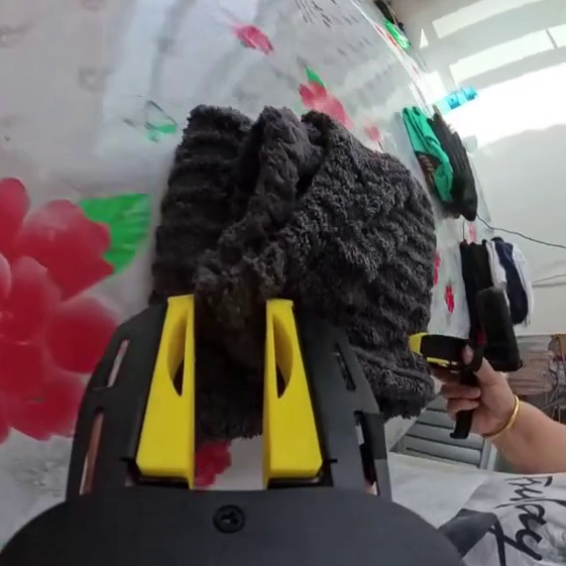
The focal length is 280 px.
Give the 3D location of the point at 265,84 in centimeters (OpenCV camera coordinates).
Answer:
(-1.5, -28.8, 35.8)

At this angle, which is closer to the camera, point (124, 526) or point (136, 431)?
point (124, 526)

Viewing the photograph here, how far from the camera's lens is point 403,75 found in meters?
0.985

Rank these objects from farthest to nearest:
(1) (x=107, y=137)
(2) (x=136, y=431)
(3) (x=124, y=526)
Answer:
(1) (x=107, y=137) → (2) (x=136, y=431) → (3) (x=124, y=526)

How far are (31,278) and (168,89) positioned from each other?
0.238 metres

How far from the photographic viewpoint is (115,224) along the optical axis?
19.9cm

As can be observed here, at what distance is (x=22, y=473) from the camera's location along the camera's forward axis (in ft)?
0.383

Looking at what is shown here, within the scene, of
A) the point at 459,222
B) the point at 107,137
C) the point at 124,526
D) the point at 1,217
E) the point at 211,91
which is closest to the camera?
the point at 124,526

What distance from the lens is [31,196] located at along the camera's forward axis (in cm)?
15.5

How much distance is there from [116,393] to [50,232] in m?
0.172

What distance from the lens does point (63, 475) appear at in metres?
0.136

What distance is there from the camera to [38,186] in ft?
0.523

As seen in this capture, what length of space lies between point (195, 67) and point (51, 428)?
0.400m

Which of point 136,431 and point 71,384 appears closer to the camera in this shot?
point 136,431

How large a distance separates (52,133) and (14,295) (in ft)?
0.459

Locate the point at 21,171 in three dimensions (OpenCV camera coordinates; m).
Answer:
(-0.198, -0.093, 0.150)

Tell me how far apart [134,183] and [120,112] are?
0.260 feet

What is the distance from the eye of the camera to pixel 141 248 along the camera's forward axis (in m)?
0.211

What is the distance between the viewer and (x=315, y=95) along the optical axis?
441mm

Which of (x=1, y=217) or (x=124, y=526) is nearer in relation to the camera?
(x=124, y=526)

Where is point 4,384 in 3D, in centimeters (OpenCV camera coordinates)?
(-18.9, 6.9, 12.5)

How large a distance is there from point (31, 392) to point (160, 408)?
0.162m

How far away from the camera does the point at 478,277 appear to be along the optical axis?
0.880 metres
